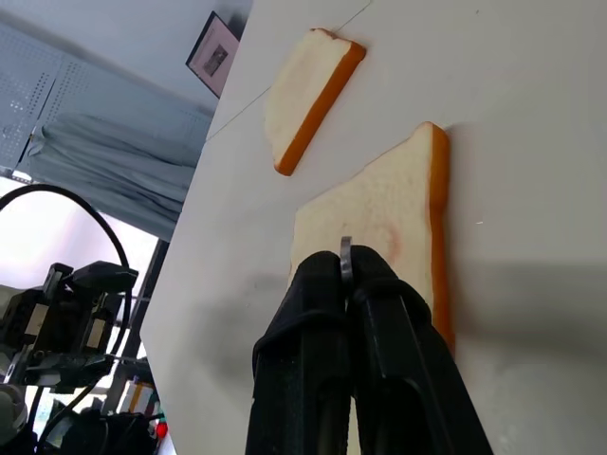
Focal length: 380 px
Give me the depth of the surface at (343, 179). ~0.238m
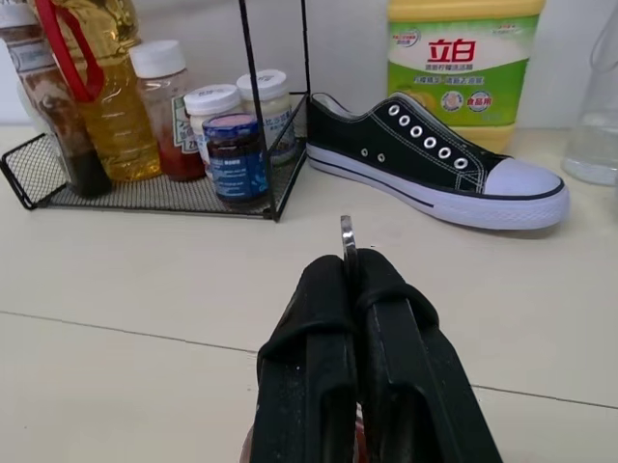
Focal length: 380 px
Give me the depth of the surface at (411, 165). ~0.367m
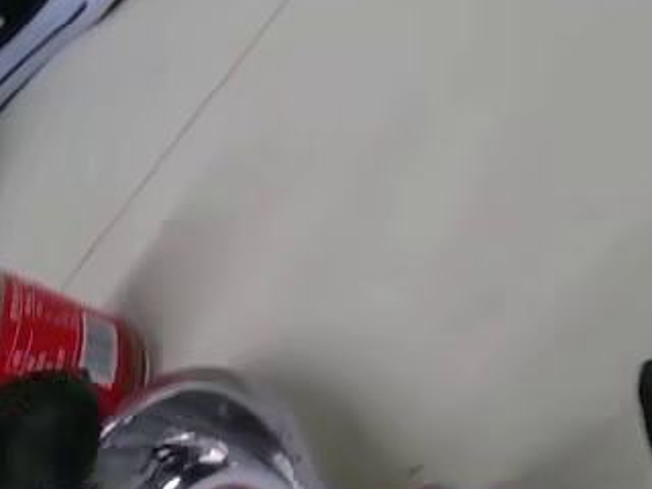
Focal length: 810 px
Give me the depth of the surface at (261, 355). ~0.232m
